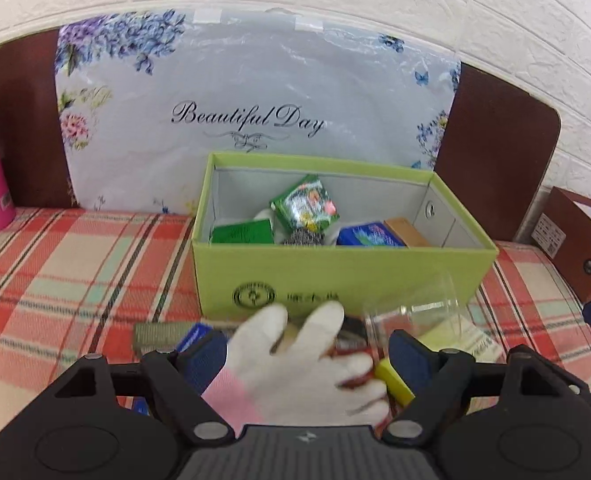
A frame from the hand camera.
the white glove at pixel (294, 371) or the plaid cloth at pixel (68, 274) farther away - The plaid cloth
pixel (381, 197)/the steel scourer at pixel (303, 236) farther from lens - Pixel (381, 197)
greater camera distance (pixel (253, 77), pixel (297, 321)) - Pixel (253, 77)
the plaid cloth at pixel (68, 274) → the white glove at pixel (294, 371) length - 0.263m
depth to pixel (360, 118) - 0.356m
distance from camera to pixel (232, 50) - 0.303m
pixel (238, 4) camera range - 0.290m
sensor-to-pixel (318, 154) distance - 0.380m
